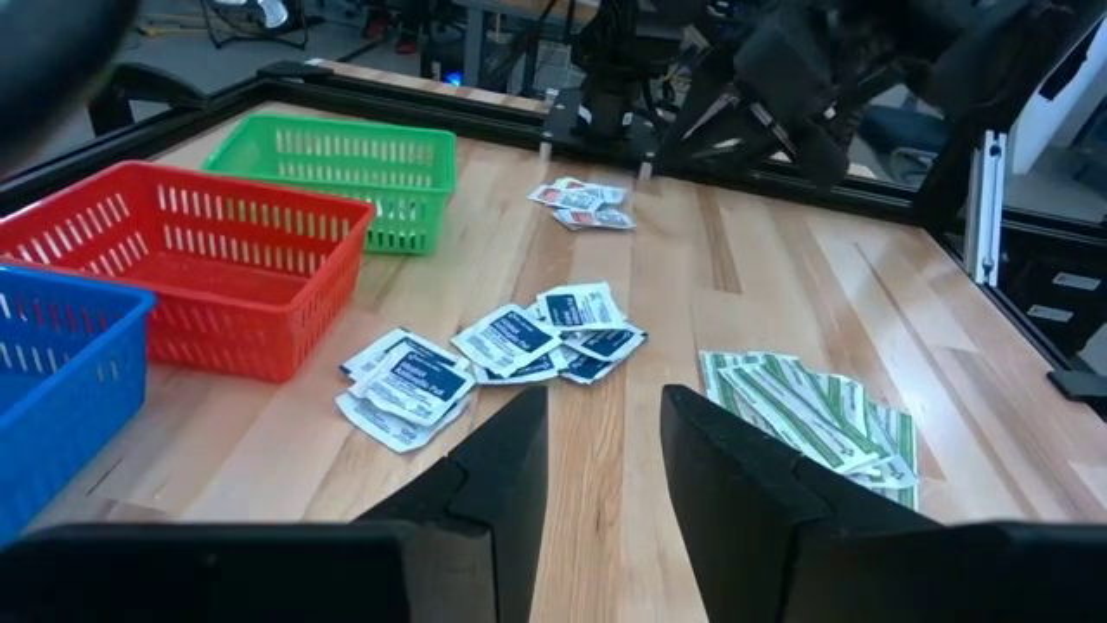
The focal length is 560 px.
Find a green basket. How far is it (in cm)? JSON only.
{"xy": [377, 163], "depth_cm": 45.0}
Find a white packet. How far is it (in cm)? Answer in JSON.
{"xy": [509, 338], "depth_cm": 33.2}
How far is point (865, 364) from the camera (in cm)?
37.8
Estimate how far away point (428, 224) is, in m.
0.387
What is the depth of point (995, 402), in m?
0.366
